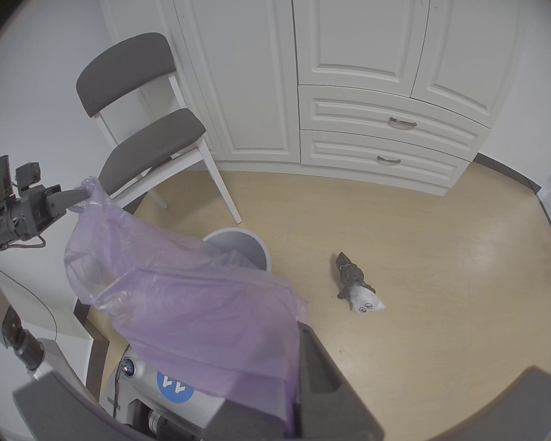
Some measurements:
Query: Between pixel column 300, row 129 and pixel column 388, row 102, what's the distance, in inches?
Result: 13.8 inches
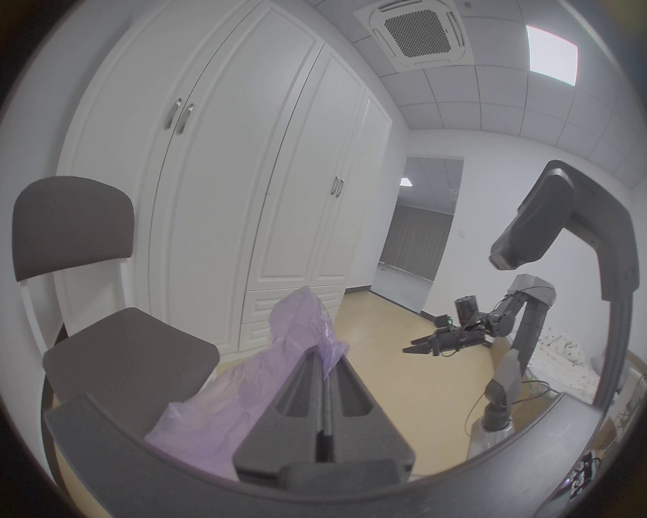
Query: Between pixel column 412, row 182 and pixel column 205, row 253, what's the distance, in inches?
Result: 210.5 inches
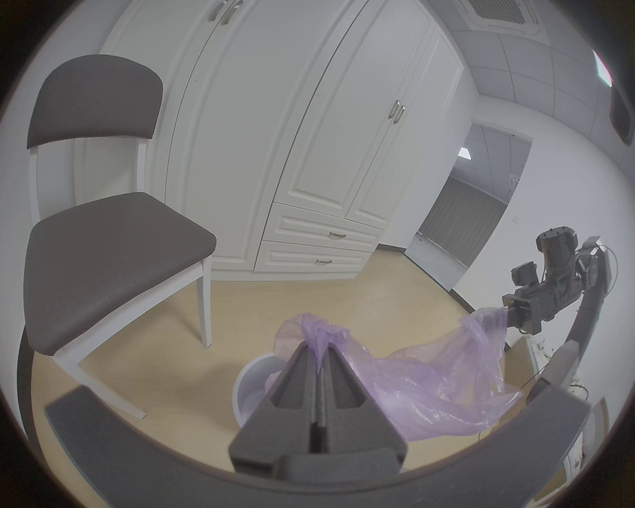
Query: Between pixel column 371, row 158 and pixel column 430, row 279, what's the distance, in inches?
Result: 81.2 inches
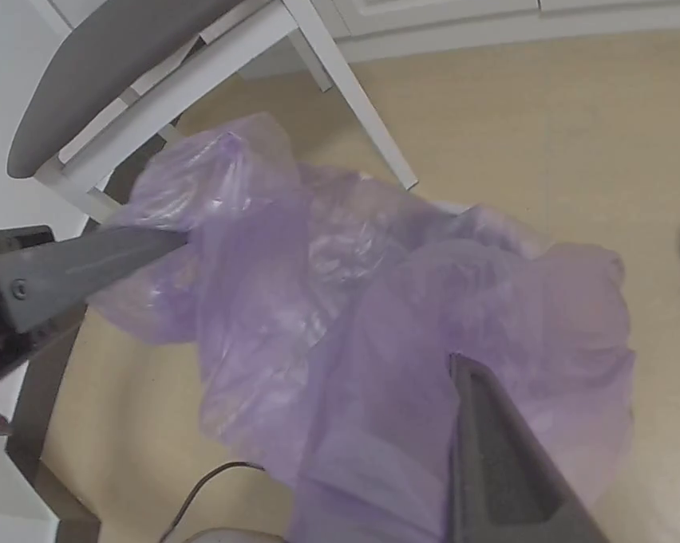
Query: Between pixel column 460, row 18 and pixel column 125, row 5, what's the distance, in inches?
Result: 23.1 inches
